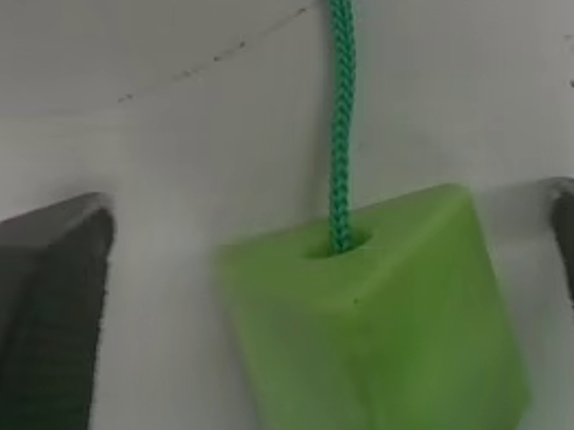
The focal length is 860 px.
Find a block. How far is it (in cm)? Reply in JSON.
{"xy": [380, 352], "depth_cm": 7.9}
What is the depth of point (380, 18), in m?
0.097
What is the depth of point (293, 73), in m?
0.099
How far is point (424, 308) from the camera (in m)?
0.084
